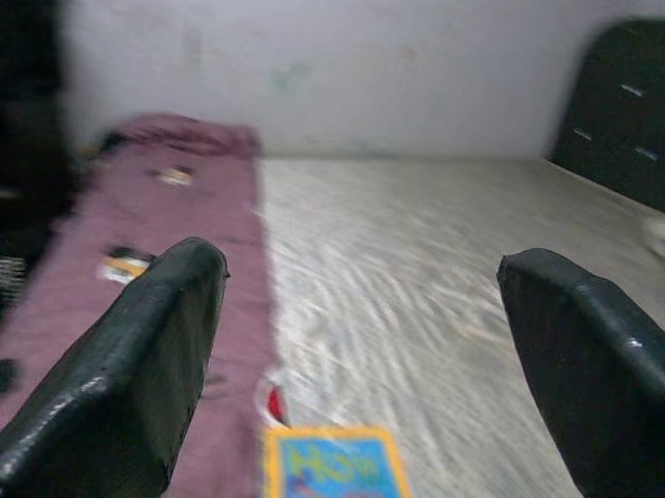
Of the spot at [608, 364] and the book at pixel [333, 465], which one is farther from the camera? The book at pixel [333, 465]
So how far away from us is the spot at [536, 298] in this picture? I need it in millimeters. Approx. 86 mm
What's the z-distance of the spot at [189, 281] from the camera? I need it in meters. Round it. Approx. 0.08 m
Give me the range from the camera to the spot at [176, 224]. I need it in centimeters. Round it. Approx. 94 cm
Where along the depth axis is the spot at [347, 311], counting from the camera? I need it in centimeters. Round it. Approx. 75 cm
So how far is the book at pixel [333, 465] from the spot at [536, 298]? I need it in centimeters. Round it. Approx. 47 cm
